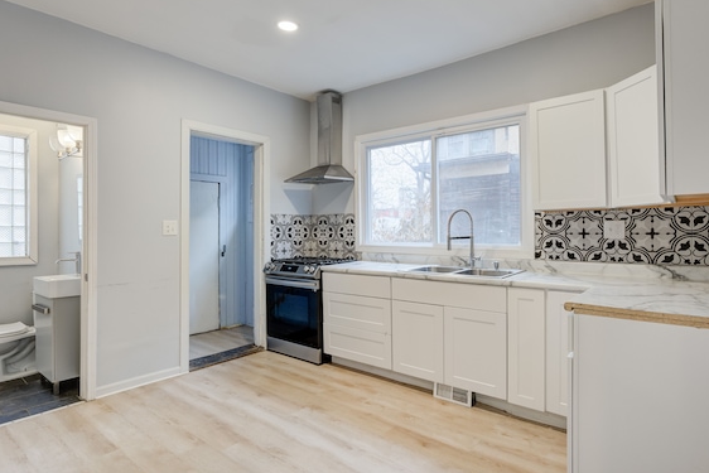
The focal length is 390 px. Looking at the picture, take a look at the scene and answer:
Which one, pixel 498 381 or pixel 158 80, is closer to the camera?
pixel 498 381

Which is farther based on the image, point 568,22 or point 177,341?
point 177,341

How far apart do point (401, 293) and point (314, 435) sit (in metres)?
1.15

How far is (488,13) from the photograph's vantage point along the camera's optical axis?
2481 millimetres

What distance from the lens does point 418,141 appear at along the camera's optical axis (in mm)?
3576

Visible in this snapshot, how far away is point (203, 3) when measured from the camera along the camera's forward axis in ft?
7.84

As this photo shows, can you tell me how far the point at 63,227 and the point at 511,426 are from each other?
13.7ft

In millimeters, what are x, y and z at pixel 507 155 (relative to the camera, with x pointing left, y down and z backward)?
(-1210, -637, -3025)

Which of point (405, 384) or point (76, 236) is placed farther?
point (76, 236)

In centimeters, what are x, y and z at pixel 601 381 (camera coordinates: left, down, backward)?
(-100, 59, -157)

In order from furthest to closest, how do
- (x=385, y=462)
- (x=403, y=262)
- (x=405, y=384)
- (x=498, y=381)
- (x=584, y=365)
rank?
(x=403, y=262)
(x=405, y=384)
(x=498, y=381)
(x=385, y=462)
(x=584, y=365)

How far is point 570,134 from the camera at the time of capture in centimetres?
242

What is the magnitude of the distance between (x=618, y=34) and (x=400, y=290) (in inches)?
88.9

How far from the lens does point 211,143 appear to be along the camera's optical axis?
14.8ft

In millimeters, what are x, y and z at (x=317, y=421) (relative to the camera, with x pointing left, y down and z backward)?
(227, 1137, -2400)

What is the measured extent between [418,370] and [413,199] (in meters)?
1.54

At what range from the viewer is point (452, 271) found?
3086 mm

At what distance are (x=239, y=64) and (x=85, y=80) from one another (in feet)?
3.75

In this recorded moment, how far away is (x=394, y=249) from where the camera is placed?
3674 millimetres

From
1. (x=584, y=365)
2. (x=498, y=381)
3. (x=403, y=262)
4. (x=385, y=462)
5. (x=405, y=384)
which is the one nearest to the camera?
(x=584, y=365)

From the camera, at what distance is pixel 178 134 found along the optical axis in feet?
10.5

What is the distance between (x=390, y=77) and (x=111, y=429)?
3.41 meters

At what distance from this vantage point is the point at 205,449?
2111mm
